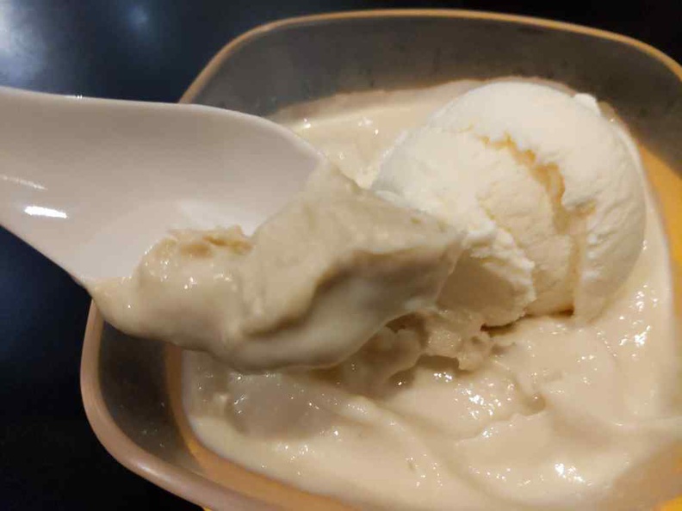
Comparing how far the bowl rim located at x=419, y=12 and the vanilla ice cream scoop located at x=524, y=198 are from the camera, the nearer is the vanilla ice cream scoop.
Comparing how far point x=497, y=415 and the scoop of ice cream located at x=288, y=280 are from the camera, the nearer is the scoop of ice cream located at x=288, y=280.
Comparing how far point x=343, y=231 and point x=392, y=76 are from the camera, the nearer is point x=343, y=231.
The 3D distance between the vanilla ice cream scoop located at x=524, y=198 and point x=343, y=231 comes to 38 millimeters.
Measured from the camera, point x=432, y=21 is 211 millimeters away.
